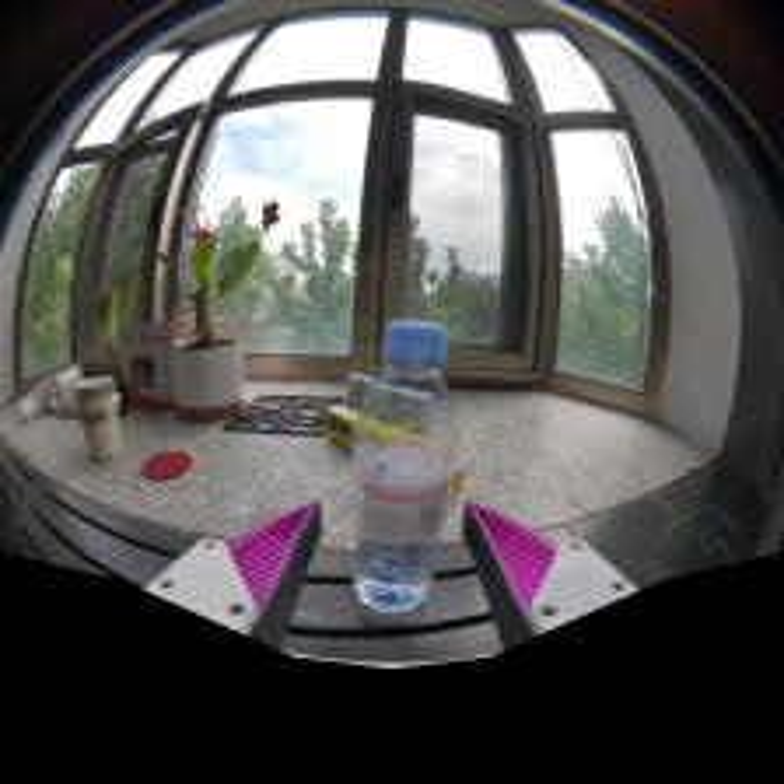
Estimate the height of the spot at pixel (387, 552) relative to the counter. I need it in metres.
The spot at pixel (387, 552) is 0.079 meters above the counter.
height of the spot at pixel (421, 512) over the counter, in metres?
The spot at pixel (421, 512) is 0.113 meters above the counter.
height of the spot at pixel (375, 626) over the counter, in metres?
Measured up from the counter, the spot at pixel (375, 626) is at 0.000 meters.
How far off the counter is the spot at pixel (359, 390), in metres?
The spot at pixel (359, 390) is 0.062 meters above the counter.
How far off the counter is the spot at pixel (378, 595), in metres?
Relative to the counter, the height of the spot at pixel (378, 595) is 0.025 meters.
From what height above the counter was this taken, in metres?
The lens's height over the counter is 0.219 meters.
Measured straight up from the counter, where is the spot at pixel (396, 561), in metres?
The spot at pixel (396, 561) is 0.070 meters above the counter.
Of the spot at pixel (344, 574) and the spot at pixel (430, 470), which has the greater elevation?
Of the spot at pixel (344, 574) and the spot at pixel (430, 470), the spot at pixel (430, 470) is higher.
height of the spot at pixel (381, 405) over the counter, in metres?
Measured up from the counter, the spot at pixel (381, 405) is at 0.171 meters.
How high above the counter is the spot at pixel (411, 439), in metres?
Measured up from the counter, the spot at pixel (411, 439) is at 0.157 meters.
